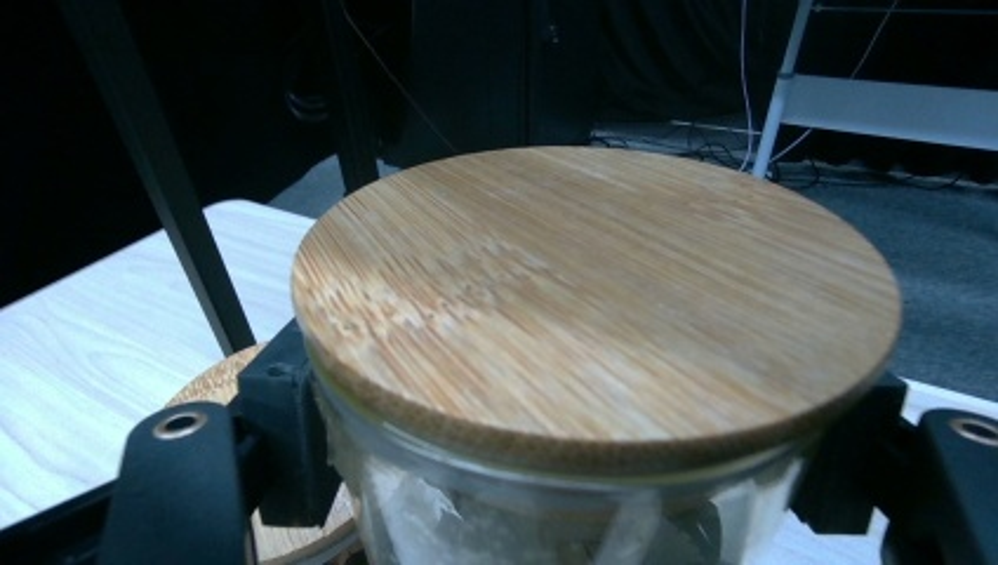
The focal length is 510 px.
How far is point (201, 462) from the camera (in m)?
0.067
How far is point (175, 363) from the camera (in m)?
0.295
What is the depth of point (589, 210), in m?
0.092
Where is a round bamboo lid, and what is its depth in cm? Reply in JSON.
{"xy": [587, 309], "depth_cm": 6.9}
